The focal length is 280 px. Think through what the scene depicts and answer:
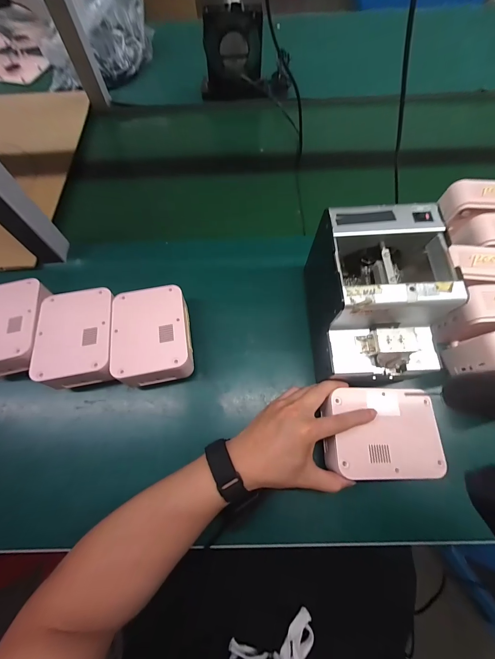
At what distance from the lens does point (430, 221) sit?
305 mm

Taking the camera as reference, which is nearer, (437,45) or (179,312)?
(179,312)

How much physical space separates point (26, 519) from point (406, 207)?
0.726m

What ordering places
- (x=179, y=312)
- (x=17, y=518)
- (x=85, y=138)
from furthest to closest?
1. (x=85, y=138)
2. (x=17, y=518)
3. (x=179, y=312)

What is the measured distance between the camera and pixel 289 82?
2.070 ft

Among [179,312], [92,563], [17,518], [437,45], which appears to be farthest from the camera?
[437,45]

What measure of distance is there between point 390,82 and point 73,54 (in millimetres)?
727

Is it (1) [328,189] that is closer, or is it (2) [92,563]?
(2) [92,563]

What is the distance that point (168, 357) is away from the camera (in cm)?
34.5

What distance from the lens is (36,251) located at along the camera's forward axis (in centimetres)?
43.7

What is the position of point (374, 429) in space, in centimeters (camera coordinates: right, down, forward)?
(14.7, 11.6, 32.2)

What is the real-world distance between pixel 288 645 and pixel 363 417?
0.282 m

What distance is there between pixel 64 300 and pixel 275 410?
32.9 cm

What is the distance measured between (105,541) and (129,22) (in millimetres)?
1036

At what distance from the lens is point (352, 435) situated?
316 millimetres

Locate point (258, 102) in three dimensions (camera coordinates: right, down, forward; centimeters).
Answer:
(2.5, -54.1, 66.0)

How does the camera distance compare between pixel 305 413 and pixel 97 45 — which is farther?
pixel 97 45

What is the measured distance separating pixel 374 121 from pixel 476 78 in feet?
0.911

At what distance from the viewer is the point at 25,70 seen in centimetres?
70.2

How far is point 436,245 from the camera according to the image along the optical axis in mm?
309

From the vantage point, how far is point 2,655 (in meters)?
0.231

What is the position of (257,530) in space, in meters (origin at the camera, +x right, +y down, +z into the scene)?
(0.012, 0.246, 0.338)

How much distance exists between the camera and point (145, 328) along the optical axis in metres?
0.368
